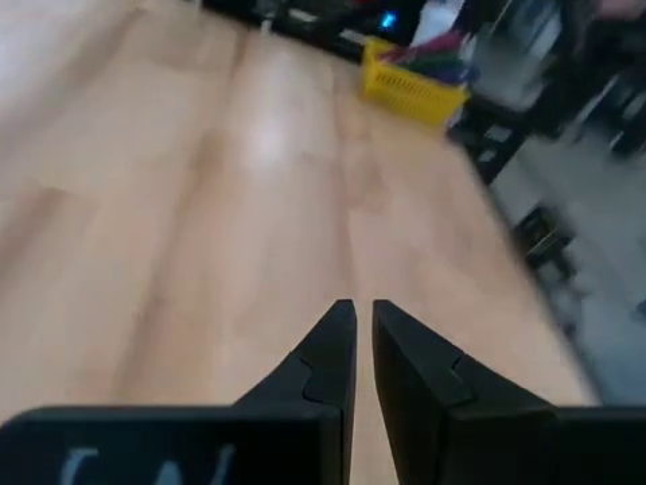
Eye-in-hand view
Where along the depth axis is point column 252, row 349, counting from the camera?
(A) 47 cm
(B) 147 cm
(C) 83 cm
(D) 26 cm

D

Could you estimate how far point column 399, row 275 is from the camera?
(A) 37 cm
(B) 10 cm
(C) 15 cm
(D) 24 cm

A

Farther one, point column 560, row 236 or point column 229, row 200?
(A) point column 560, row 236
(B) point column 229, row 200

A

Is point column 444, row 109 more than 36 cm from where the picture was taken?
(A) Yes
(B) No

A

What is the distance between the camera and point column 374, row 231?
(A) 26 cm
(B) 40 cm

B

So how far away from us is point column 556, row 291 in this picture?
(A) 27 cm
(B) 16 cm
(C) 44 cm

C

How much is the distance from point column 374, row 231 to point column 556, row 291?
(A) 10 cm
(B) 20 cm

B

